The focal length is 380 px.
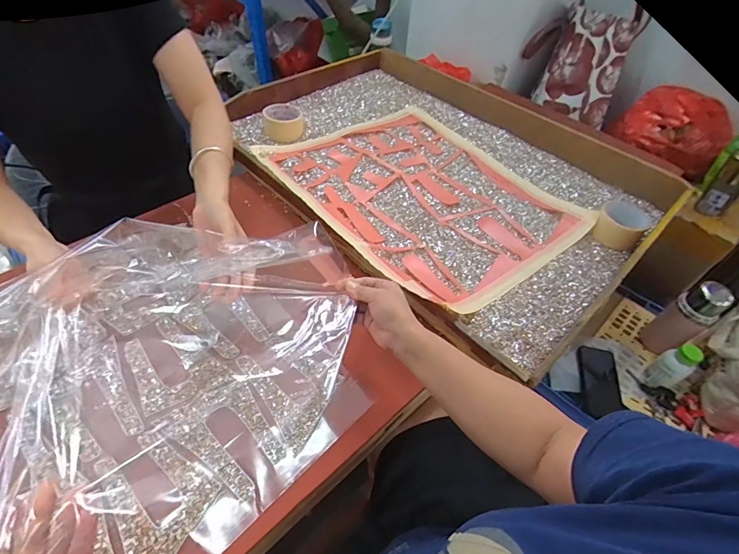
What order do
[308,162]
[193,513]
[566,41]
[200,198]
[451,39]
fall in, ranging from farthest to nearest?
[451,39] > [566,41] > [308,162] > [200,198] > [193,513]

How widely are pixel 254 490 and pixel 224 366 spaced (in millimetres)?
173

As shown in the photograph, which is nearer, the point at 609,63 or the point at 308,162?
the point at 308,162

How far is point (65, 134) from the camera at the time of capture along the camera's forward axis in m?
0.660

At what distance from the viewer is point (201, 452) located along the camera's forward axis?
471 millimetres

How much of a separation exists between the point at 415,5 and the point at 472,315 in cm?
122.1

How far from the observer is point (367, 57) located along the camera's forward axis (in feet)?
3.793

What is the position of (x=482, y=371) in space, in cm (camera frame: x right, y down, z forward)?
(13.2, 11.1, 44.9)

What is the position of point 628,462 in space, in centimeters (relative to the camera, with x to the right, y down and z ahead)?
(19.6, 14.1, 29.1)

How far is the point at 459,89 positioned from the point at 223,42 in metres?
1.767

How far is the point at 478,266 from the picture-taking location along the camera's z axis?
0.688m

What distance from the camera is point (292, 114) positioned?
0.954m

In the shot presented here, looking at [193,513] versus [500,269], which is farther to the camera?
[500,269]

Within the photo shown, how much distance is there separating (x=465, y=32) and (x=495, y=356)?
1.152 meters

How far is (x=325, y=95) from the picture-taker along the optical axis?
3.463ft

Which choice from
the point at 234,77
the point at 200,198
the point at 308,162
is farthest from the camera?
the point at 234,77

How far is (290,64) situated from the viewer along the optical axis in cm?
195.9

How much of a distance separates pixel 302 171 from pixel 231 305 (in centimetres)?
36.6

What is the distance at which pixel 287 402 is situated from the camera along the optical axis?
52.0 centimetres

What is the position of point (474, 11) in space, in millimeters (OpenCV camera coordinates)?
(326, -823, 1187)

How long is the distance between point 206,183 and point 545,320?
56.3 cm

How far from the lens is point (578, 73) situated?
3.704 ft

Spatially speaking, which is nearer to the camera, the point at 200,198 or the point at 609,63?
the point at 200,198
